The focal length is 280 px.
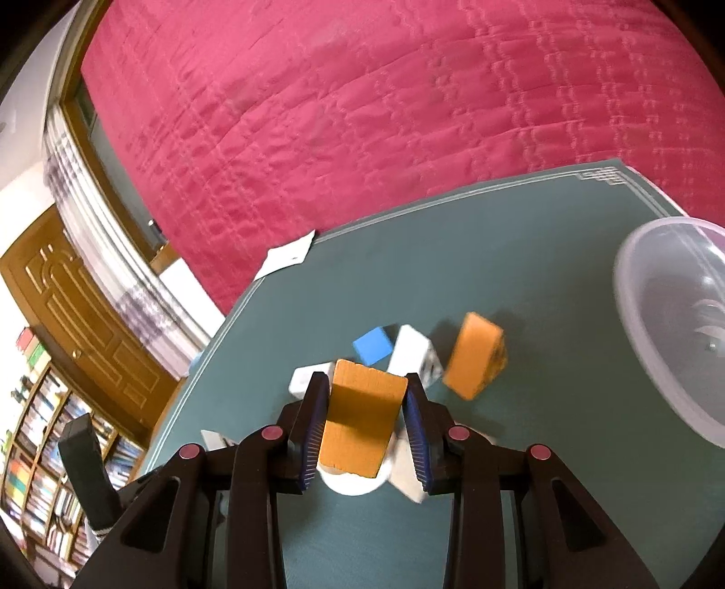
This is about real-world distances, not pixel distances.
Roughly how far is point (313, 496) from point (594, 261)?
329 mm

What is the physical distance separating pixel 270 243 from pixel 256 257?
0.07 m

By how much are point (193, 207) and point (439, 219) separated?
0.67 metres

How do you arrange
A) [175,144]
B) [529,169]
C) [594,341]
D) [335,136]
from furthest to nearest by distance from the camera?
[175,144], [335,136], [529,169], [594,341]

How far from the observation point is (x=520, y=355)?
0.19 m

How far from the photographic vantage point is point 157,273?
5.290 ft

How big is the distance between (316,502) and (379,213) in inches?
19.15

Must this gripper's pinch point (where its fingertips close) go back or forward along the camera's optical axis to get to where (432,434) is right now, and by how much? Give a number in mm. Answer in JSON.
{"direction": "back", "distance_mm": 54}

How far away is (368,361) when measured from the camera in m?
0.26

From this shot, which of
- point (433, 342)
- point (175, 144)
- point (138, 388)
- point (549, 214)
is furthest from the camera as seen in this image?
point (138, 388)

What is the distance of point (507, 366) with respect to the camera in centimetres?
18.7

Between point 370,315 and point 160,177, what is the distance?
0.79 meters

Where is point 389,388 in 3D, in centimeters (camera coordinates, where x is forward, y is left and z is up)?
(11.3, -1.1, -3.4)

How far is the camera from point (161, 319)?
1.76 meters

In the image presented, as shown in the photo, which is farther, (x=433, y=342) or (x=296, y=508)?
(x=433, y=342)

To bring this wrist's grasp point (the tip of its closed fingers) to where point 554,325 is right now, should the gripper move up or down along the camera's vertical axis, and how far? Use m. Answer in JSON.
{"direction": "up", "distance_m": 0.021}

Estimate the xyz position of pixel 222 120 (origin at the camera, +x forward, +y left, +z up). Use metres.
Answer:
(0.460, 0.316, 0.415)

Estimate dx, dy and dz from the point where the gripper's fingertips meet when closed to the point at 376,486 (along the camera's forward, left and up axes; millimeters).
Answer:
(37, -8, -89)

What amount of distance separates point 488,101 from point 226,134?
537mm

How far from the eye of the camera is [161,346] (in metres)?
1.89

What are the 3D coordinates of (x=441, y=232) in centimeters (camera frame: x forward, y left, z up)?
(37.0, -10.8, 10.4)

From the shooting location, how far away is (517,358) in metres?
0.19

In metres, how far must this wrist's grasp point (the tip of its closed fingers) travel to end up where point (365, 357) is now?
0.13

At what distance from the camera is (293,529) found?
0.16 meters

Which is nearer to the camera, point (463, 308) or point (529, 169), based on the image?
point (463, 308)

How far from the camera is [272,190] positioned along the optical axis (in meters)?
0.56

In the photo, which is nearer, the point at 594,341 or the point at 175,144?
the point at 594,341
